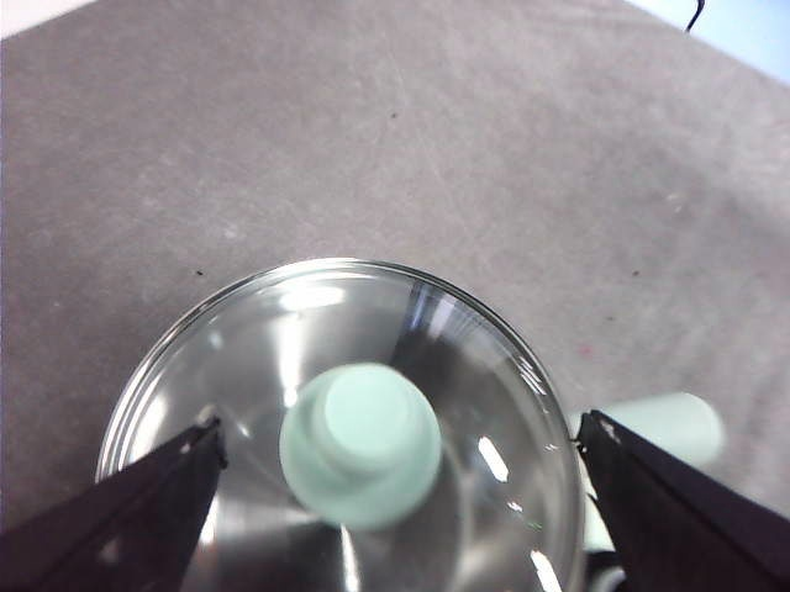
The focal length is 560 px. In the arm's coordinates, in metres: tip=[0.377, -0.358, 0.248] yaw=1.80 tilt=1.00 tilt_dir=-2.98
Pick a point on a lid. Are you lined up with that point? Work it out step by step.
Lid: at (340, 426)
Spot straight below the gripper: (392, 500)
Offset right in the image: about -0.016 m
Offset up in the image: about 0.013 m
Image right, in the arm's axes = (cos(yaw), sin(yaw)) = (cos(1.80), sin(1.80)) = (-0.227, 0.974)
Image up, in the arm's axes = (-sin(yaw), cos(yaw)) = (-0.974, -0.227)
Move = offset right * image right + offset up * image up = -0.016 * (-0.227, 0.974) + 0.013 * (-0.974, -0.227) = (-0.009, -0.019) m
New position = tip + move = (0.377, -0.358) + (-0.009, -0.019) = (0.368, -0.377) m
Distance to move = sqrt((-0.009)^2 + (-0.019)^2) = 0.021 m
Lined up (within 0.02 m)? 0.021 >= 0.02, so no
